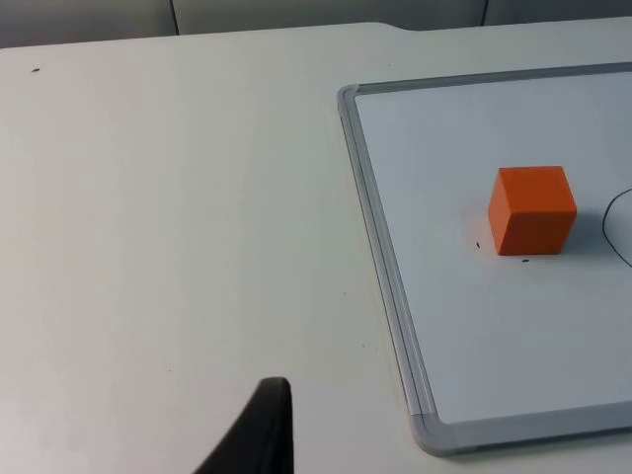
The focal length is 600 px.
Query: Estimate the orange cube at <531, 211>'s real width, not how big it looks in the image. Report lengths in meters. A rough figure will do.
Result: 0.07 m
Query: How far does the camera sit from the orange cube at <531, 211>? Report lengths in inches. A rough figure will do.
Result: 17 in
